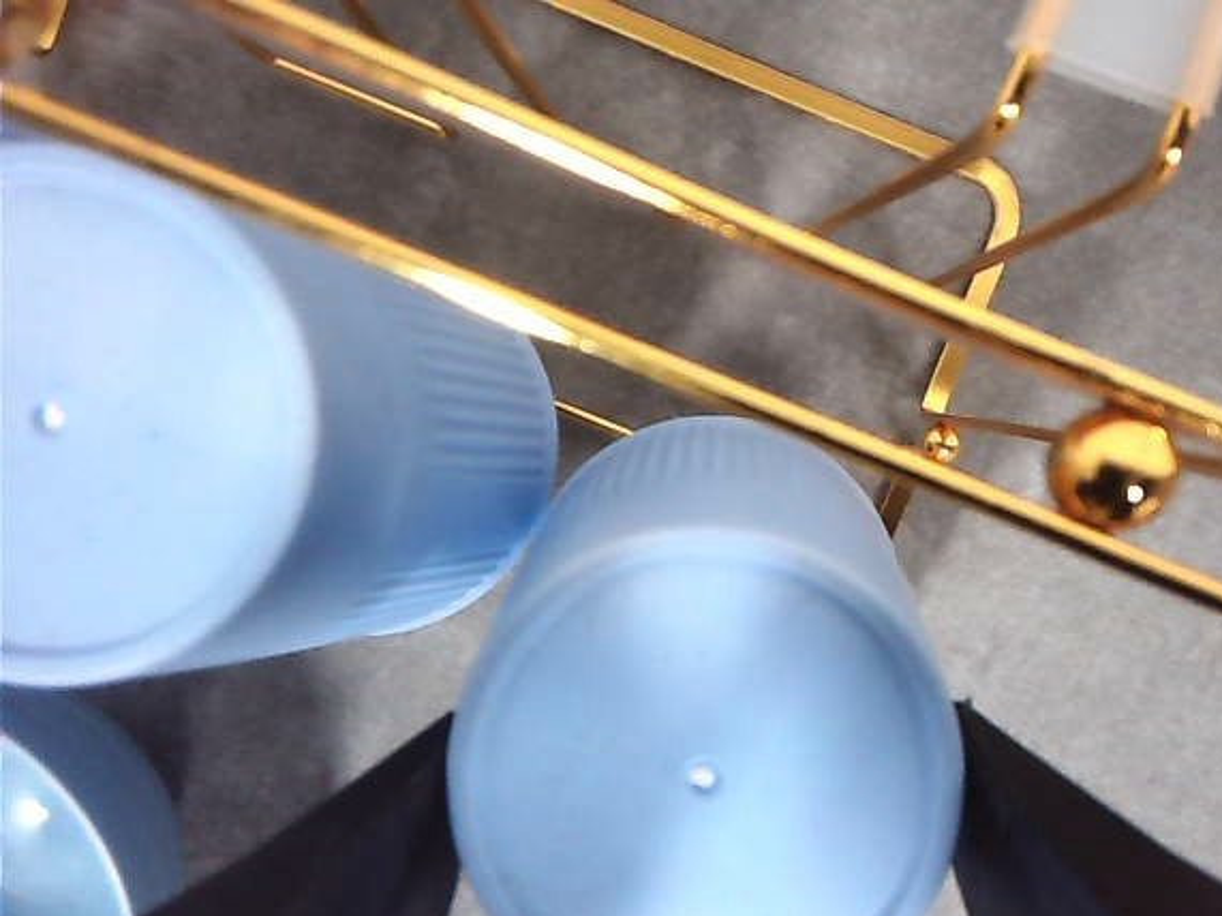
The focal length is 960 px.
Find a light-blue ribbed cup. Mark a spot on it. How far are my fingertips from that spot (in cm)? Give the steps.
Where the fingertips would meet: pixel (709, 742), depth ≈ 12.3 cm
Light-blue ribbed cup: pixel (707, 758), depth ≈ 10.0 cm
Forward = object depth - fingertip depth = 10.0 - 12.3 = -2.3 cm
Right of the fingertips ≈ 0.0 cm
Down from the fingertips ≈ -0.4 cm
Total distance = √(forward² + right² + down²) = √((-2.3)² + 0.0² + (-0.4)²) = 2.3 cm
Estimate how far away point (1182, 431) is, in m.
0.162
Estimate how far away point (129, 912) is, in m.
0.201
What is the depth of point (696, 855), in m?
0.102
